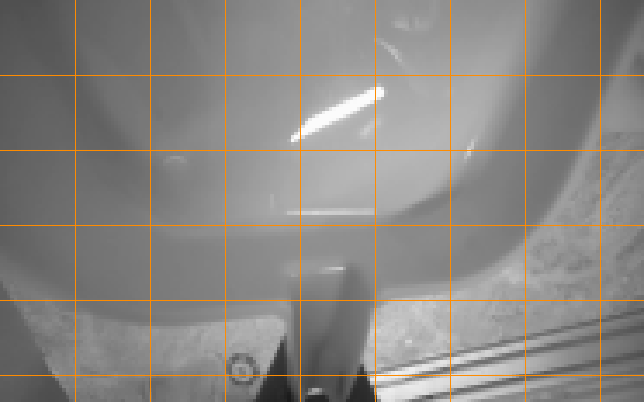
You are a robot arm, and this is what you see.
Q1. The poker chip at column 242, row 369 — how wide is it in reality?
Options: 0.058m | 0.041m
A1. 0.041m

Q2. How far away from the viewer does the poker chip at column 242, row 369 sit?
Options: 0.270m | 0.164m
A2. 0.270m

